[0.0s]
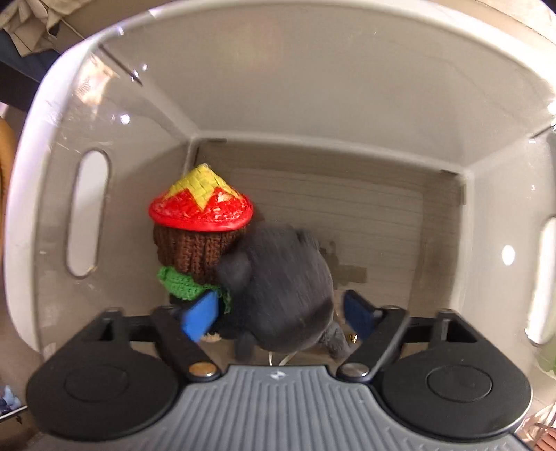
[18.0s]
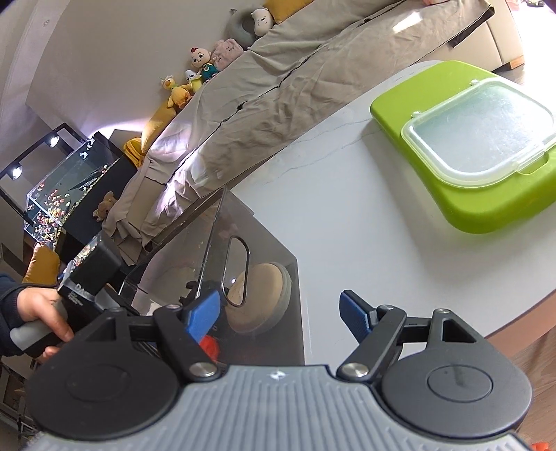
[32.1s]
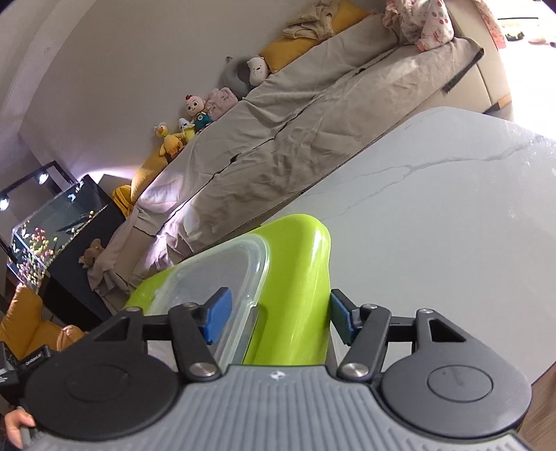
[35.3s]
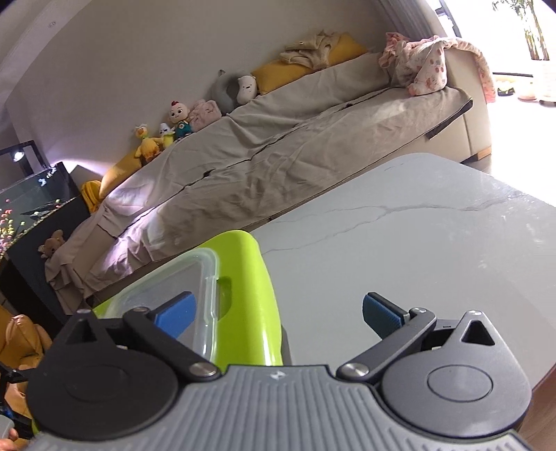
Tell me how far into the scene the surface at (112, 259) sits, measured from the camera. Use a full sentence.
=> The picture puts the surface at (112, 259) at a depth of 1145 mm.
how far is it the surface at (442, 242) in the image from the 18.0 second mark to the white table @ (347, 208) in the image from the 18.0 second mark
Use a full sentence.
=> The surface at (442, 242) in the image from the 18.0 second mark and the white table @ (347, 208) in the image from the 18.0 second mark sit about 153 mm from each other.
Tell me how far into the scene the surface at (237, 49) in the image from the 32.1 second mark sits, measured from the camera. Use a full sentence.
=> Along the camera's viewing axis, the surface at (237, 49) in the image from the 32.1 second mark is 1396 mm out.
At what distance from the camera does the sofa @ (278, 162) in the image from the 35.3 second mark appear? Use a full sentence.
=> The picture puts the sofa @ (278, 162) in the image from the 35.3 second mark at a depth of 1013 mm.
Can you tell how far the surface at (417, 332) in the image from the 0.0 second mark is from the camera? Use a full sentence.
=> The surface at (417, 332) in the image from the 0.0 second mark lies at roughly 77 mm from the camera.
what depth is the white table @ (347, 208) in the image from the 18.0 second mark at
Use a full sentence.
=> In camera coordinates, the white table @ (347, 208) in the image from the 18.0 second mark has a depth of 351 mm.
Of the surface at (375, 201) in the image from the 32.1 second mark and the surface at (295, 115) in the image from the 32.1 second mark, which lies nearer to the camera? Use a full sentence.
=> Comparing how far the surface at (375, 201) in the image from the 32.1 second mark and the surface at (295, 115) in the image from the 32.1 second mark are from the camera, the nearer is the surface at (375, 201) in the image from the 32.1 second mark.
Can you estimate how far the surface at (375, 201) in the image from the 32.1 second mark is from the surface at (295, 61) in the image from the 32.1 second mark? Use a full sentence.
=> Taking depth into account, the surface at (295, 61) in the image from the 32.1 second mark and the surface at (375, 201) in the image from the 32.1 second mark are 1323 mm apart.
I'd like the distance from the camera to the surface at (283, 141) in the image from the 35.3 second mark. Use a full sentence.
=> The surface at (283, 141) in the image from the 35.3 second mark is at a depth of 1218 mm.
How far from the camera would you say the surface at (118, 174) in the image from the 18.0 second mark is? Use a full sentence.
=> The surface at (118, 174) in the image from the 18.0 second mark has a depth from the camera of 1743 mm.
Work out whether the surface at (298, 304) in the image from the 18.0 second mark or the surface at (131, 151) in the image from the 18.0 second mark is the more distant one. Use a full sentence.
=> For the surface at (298, 304) in the image from the 18.0 second mark versus the surface at (131, 151) in the image from the 18.0 second mark, the deeper object is the surface at (131, 151) in the image from the 18.0 second mark.
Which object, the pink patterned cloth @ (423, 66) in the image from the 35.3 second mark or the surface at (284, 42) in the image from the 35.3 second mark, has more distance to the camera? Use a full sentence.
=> When the pink patterned cloth @ (423, 66) in the image from the 35.3 second mark and the surface at (284, 42) in the image from the 35.3 second mark are compared by camera distance, the farther is the surface at (284, 42) in the image from the 35.3 second mark.
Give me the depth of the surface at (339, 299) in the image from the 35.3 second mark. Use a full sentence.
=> In camera coordinates, the surface at (339, 299) in the image from the 35.3 second mark has a depth of 344 mm.
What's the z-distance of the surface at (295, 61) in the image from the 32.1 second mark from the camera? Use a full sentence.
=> The distance between the lens and the surface at (295, 61) in the image from the 32.1 second mark is 1301 mm.
